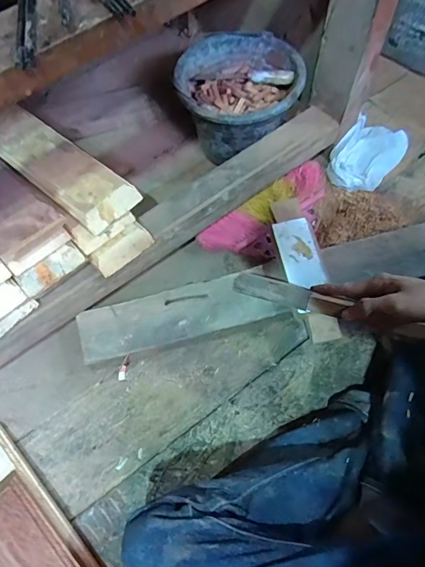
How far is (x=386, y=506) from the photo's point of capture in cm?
47.0

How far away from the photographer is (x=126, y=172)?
943 millimetres

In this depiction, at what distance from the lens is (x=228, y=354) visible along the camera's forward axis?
734mm

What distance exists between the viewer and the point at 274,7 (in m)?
0.798

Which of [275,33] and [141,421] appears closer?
[141,421]

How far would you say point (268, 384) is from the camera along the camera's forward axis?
0.706m

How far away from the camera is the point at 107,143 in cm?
95.5

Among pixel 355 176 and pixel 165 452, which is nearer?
pixel 165 452

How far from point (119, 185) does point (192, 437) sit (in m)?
0.430

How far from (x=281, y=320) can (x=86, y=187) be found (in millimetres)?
404

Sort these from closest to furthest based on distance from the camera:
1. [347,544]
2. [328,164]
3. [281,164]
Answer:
[347,544] → [281,164] → [328,164]

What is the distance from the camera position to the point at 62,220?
62.9cm

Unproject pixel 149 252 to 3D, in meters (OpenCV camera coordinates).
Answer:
(-0.109, -0.049, 0.734)

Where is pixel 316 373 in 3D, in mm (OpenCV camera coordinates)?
(179, 158, 708)

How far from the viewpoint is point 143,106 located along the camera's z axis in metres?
1.018

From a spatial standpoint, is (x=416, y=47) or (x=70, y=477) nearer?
(x=70, y=477)

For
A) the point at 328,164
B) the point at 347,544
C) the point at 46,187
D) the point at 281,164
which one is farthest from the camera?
the point at 328,164

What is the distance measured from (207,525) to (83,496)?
271 millimetres

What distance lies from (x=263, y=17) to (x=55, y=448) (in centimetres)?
85.3

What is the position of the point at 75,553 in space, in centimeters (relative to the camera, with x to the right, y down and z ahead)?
(-19.3, 37.9, 54.9)

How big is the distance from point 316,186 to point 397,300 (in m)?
0.435

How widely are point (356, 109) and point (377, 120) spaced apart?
11.6cm

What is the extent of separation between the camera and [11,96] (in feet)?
1.345
